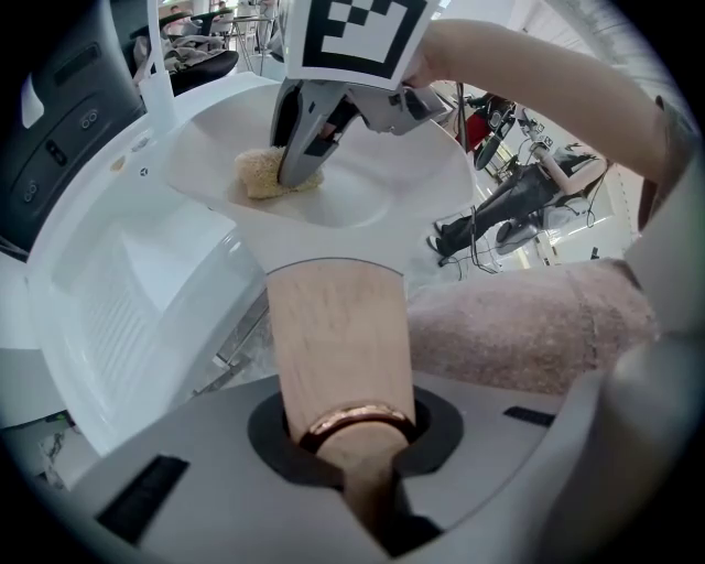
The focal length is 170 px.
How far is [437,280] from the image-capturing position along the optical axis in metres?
1.342

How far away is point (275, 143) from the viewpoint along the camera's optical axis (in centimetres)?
13.8

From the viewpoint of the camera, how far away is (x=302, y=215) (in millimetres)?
164

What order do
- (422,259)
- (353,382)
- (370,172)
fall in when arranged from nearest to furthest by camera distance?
(353,382) < (370,172) < (422,259)

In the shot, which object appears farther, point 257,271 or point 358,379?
point 257,271

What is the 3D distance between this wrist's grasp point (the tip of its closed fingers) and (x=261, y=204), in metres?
0.183

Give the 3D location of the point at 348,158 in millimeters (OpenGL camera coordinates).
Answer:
(-5, 159, -186)

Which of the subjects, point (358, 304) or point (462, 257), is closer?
point (358, 304)

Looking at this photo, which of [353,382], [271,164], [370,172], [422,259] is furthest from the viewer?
[422,259]

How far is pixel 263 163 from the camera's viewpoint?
0.129 metres

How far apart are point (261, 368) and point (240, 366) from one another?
11.3 centimetres

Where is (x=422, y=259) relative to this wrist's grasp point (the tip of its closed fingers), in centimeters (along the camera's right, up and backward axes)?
(57.8, 23.7, -121.2)

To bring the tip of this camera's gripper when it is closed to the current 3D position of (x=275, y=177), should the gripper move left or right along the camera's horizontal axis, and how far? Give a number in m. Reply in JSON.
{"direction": "left", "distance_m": 0.085}

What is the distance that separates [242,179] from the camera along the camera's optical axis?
0.437 feet

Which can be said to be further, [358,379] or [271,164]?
[271,164]

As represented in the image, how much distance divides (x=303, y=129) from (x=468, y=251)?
2.029 meters

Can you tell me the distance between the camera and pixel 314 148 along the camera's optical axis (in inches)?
4.43

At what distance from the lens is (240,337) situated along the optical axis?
755 millimetres

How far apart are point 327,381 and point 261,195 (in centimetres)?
18.4

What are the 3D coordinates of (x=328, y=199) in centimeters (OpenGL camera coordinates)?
(-2.4, 8.4, -16.1)

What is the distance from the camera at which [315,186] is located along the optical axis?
16.9 centimetres

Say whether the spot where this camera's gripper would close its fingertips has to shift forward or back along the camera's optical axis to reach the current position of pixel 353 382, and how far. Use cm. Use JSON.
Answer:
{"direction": "back", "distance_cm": 5.9}

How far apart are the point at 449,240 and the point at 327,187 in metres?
1.431

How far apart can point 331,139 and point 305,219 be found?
0.079 meters

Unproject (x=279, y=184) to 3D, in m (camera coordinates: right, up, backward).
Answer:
(-0.077, 0.102, -0.153)

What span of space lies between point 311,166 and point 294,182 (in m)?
0.028

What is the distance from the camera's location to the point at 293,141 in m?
0.109
